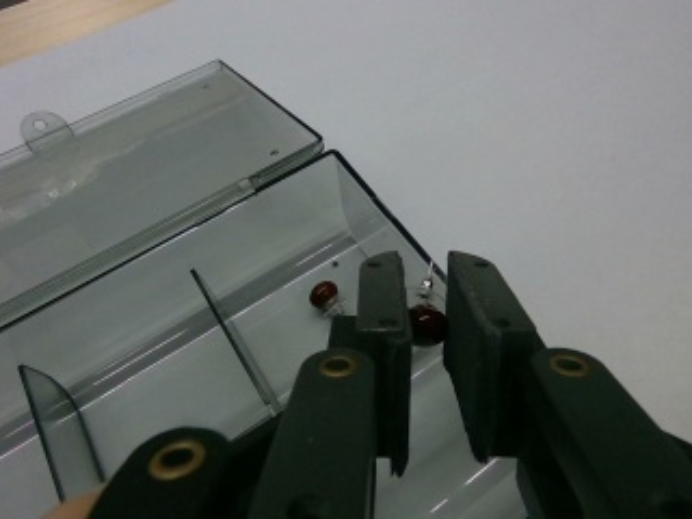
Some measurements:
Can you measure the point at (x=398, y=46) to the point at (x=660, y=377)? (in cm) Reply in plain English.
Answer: Close to 21 centimetres.
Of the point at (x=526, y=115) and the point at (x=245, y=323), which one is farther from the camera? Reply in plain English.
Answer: The point at (x=526, y=115) sits farther back.
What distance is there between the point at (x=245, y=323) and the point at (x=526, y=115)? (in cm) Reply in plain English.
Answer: About 17 centimetres, straight-line.
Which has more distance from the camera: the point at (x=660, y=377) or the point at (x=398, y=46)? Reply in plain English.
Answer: The point at (x=398, y=46), it's more distant.
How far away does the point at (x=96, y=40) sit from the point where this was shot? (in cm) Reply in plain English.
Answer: It's about 28 centimetres away.
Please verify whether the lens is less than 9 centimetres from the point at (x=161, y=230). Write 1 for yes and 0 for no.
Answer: 0
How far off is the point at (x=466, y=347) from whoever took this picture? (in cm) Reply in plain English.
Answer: Roughly 8 centimetres from the viewpoint.
